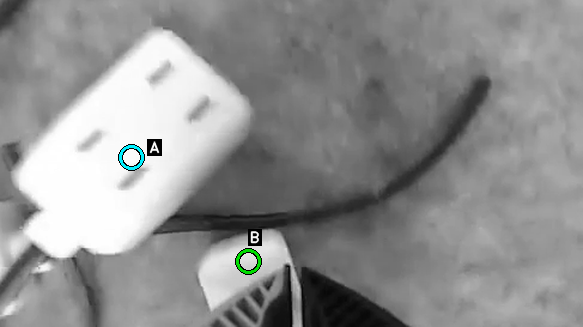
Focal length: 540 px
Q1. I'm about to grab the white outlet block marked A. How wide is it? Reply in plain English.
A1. That'd be about 30 mm.

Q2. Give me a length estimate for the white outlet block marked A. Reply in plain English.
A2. I'd say 53 mm.

